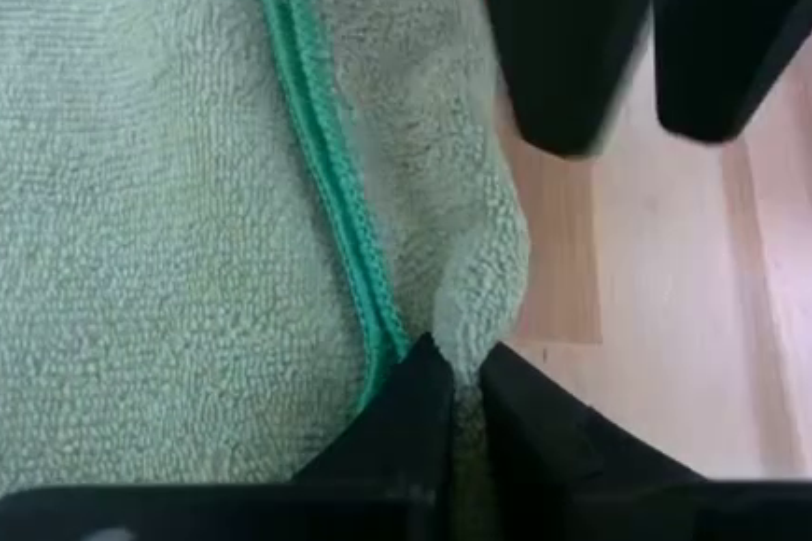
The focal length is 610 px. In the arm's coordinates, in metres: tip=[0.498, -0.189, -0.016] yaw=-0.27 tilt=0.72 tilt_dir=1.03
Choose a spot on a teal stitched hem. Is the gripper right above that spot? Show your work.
Teal stitched hem: at (329, 159)
Spot straight below the gripper: (455, 363)
Offset right in the picture ≈ -0.025 m
Offset up in the picture ≈ 0.035 m
Picture right, in the arm's axes = (cos(yaw), sin(yaw)) = (cos(-0.27), sin(-0.27)) = (0.964, -0.267)
Picture up, in the arm's axes = (-sin(yaw), cos(yaw)) = (0.267, 0.964)
Move = offset right * picture right + offset up * picture up = -0.025 * (0.964, -0.267) + 0.035 * (0.267, 0.964) = (-0.015, 0.040) m
Goal = tip + move = (0.498, -0.189) + (-0.015, 0.040) = (0.483, -0.149) m
Length of the move = sqrt((-0.015)^2 + 0.040^2) = 0.043 m
Lined up (within 0.02 m)? 0.043 >= 0.02, so no
